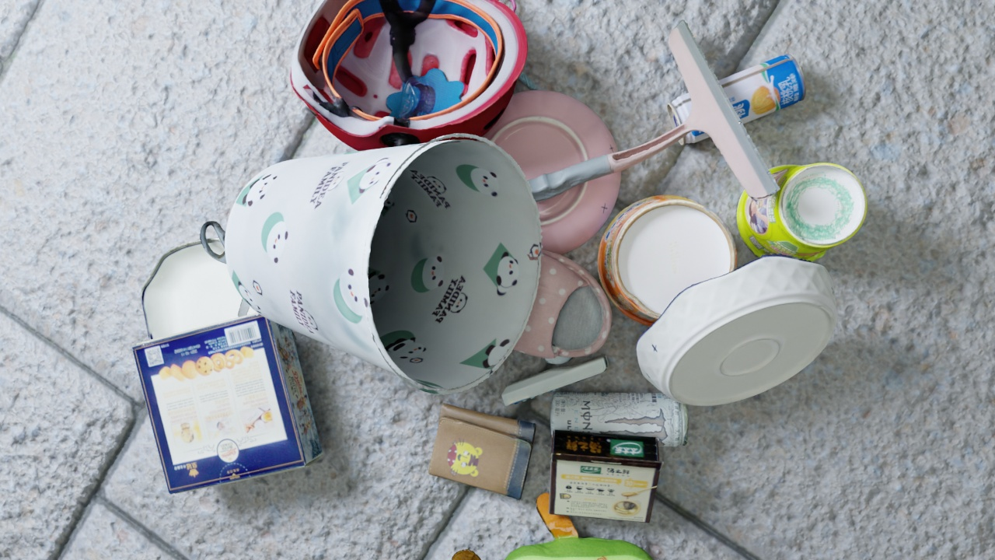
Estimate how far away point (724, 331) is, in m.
0.688
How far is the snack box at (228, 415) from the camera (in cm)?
82.6
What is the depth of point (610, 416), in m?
0.762
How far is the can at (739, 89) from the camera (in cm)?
76.8
